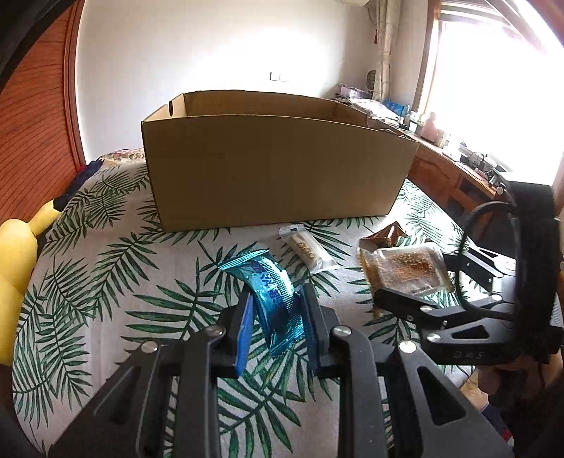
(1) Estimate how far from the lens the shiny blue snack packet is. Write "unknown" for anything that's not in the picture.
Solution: 10.5cm
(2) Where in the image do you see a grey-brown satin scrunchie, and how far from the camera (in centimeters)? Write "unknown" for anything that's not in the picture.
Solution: unknown
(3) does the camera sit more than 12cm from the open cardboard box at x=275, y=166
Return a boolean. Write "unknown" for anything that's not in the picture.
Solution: true
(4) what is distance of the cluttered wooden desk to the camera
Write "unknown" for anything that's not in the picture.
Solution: 88.6cm
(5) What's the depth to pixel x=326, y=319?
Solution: 8.8cm
